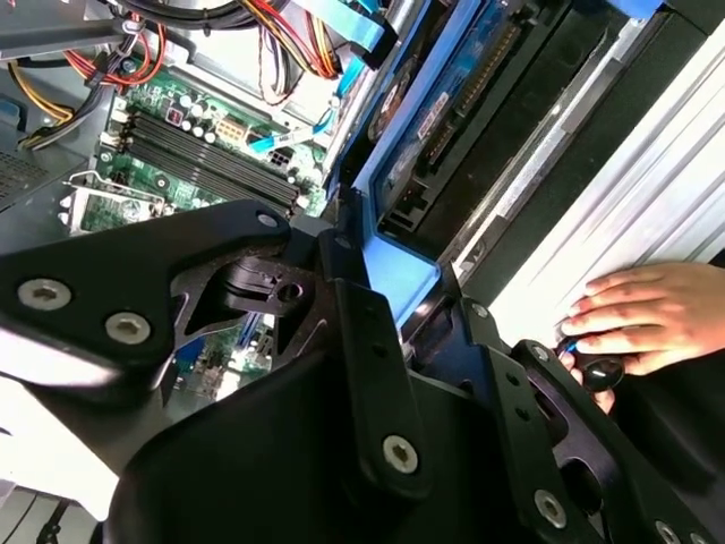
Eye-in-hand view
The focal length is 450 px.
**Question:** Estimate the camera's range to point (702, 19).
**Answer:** Close to 16.1 cm.

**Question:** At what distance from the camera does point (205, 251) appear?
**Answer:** About 8.8 cm from the camera.

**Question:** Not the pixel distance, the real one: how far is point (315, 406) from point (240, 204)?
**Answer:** My estimate is 5.6 cm.

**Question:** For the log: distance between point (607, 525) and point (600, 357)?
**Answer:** Straight line: 37.4 cm.

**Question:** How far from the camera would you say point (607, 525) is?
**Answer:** Around 8.5 cm.

